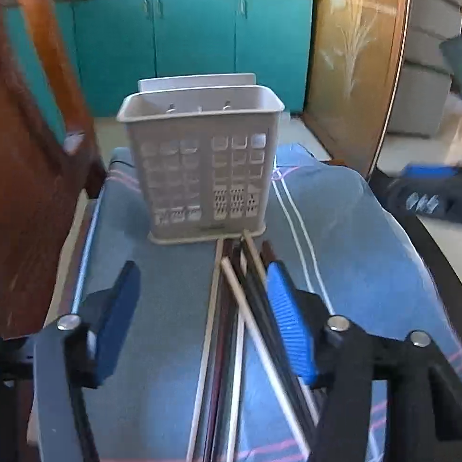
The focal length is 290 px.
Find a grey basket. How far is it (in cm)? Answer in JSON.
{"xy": [202, 170], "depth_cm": 24.8}
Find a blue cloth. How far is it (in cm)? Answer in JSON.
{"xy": [347, 231], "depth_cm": 32.5}
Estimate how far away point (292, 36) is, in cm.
132.6
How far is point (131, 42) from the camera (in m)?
1.31
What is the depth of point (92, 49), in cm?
130.3
